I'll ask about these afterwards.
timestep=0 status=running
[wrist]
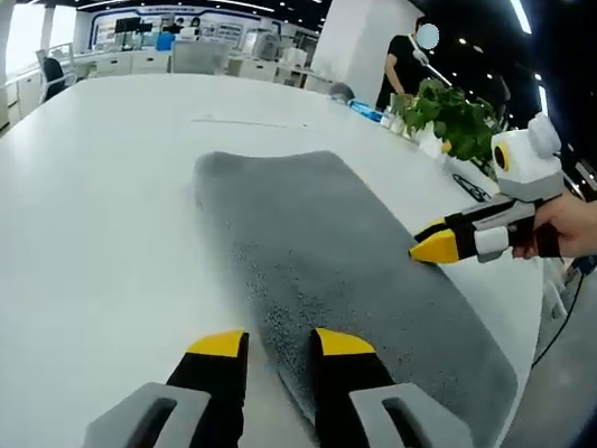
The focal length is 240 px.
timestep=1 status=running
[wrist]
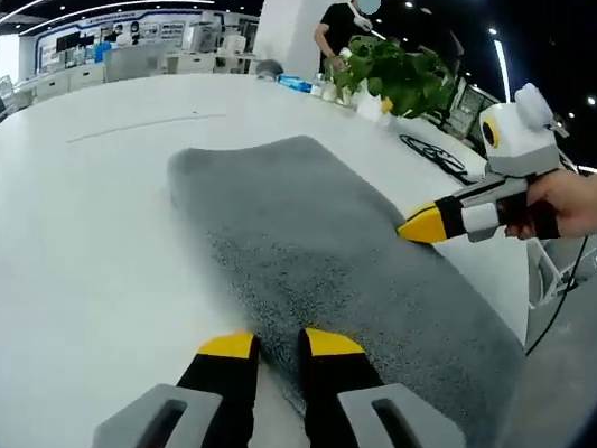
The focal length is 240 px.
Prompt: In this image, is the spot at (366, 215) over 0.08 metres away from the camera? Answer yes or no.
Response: yes

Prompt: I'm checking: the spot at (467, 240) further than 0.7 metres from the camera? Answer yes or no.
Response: no

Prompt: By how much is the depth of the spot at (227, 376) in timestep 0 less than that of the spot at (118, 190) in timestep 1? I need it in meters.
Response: 0.113 metres

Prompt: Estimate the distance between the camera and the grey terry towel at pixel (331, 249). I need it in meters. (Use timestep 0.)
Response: about 0.175 metres

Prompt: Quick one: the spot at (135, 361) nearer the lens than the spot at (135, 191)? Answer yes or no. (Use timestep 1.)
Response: yes

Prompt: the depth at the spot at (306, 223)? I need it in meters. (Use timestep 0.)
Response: about 0.188 metres

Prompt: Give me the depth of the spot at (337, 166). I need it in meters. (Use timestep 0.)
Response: about 0.280 metres

